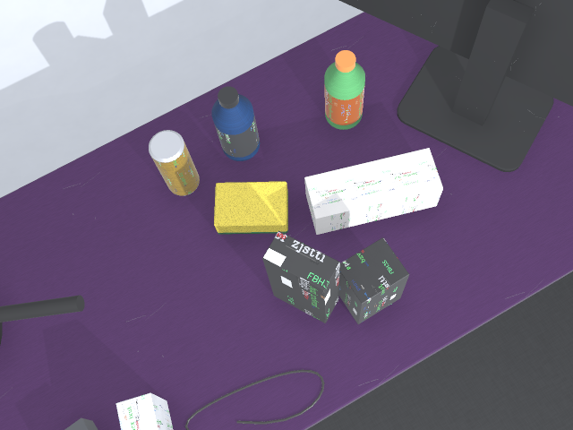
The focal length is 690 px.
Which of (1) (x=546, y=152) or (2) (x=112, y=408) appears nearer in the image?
(2) (x=112, y=408)

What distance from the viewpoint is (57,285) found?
1.076 metres

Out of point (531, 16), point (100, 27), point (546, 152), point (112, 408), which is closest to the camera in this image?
point (531, 16)

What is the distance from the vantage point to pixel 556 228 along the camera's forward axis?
1061 millimetres

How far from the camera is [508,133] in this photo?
111.3 centimetres

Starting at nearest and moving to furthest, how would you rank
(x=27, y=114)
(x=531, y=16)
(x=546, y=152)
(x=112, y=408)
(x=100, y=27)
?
(x=531, y=16), (x=112, y=408), (x=546, y=152), (x=100, y=27), (x=27, y=114)

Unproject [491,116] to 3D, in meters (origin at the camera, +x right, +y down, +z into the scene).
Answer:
(0.336, -0.161, 1.126)

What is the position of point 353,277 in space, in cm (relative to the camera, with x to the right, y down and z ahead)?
(8.9, 8.3, 91.8)

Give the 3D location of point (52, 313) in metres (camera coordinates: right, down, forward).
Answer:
(-0.315, 0.132, 0.923)

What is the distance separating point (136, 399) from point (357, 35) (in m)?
0.715

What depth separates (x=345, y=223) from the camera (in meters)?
1.062

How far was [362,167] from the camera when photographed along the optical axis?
1039 millimetres

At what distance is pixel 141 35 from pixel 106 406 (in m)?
0.812

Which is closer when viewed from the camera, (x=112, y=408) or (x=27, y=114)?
(x=112, y=408)

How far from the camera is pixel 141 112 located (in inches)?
67.09

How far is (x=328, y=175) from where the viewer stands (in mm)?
1037

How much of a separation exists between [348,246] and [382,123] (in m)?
0.225

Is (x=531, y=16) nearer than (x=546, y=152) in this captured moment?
Yes

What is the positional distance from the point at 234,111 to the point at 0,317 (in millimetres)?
436

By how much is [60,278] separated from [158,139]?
0.917 feet

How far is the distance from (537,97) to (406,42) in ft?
0.786

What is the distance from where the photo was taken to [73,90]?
1507 millimetres

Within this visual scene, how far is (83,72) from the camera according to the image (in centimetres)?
147.3
